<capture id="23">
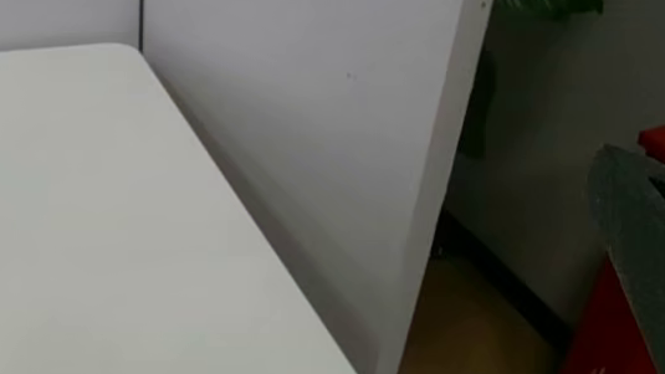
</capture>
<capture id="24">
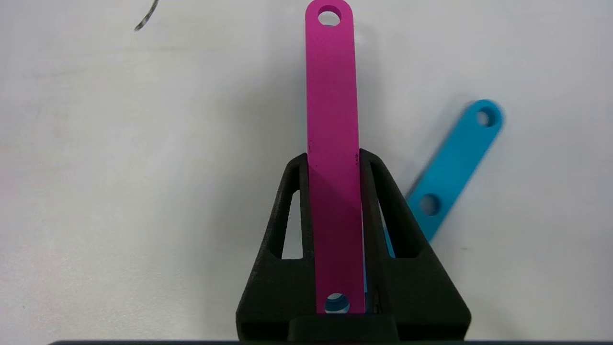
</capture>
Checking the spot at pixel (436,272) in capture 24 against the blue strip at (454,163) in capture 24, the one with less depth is the spot at pixel (436,272) in capture 24.
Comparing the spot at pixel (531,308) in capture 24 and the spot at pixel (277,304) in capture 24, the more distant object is the spot at pixel (531,308) in capture 24.
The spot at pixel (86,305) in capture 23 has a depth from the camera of 47.5 centimeters.
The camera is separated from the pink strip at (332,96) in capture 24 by 12.9 centimeters.
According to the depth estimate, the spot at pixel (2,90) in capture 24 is 13.2 centimeters from the camera.
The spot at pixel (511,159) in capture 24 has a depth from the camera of 15.2 centimeters.
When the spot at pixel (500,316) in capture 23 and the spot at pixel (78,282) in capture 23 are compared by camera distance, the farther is the spot at pixel (500,316) in capture 23.
